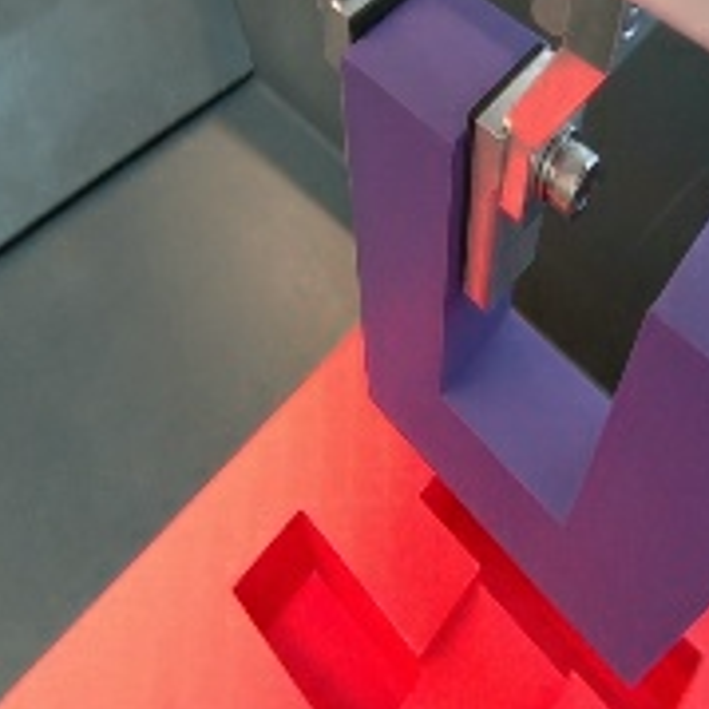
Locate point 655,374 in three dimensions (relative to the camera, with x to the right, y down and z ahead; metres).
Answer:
(0.051, 0.003, 0.100)

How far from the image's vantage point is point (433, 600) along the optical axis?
0.222 m

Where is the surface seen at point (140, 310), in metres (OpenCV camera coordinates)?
(-0.121, -0.019, 0.362)

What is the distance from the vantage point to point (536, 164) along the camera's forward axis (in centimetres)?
10.9

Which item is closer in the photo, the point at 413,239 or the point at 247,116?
the point at 413,239

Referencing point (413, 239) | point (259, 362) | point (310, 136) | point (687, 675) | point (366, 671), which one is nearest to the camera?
point (413, 239)

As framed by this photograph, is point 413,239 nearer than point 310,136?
Yes

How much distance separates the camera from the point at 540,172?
0.364ft

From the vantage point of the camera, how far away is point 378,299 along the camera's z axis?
165 millimetres

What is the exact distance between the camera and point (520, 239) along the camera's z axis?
0.137 meters

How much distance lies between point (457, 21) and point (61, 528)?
26.4 cm

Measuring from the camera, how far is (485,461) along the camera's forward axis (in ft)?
0.538

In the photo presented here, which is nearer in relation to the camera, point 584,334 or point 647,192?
point 647,192

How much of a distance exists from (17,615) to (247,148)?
0.811ft

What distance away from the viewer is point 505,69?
4.72 inches

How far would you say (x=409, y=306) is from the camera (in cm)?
15.4

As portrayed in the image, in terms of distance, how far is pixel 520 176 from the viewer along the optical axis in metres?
0.111

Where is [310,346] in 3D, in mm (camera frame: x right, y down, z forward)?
(-23, -3, 343)

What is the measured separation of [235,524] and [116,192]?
0.238 m

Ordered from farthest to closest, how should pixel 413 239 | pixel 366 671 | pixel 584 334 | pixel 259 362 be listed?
pixel 259 362 → pixel 584 334 → pixel 366 671 → pixel 413 239

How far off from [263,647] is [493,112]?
16.3cm

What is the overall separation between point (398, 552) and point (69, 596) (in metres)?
0.157

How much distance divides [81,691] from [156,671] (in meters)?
0.025
